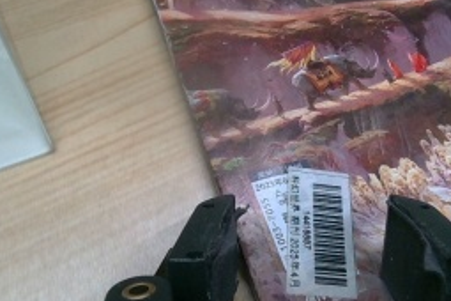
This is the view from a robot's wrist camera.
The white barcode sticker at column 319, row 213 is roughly 16 millimeters across.
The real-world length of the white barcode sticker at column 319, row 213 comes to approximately 33 millimeters.
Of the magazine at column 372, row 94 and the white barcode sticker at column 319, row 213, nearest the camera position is the white barcode sticker.
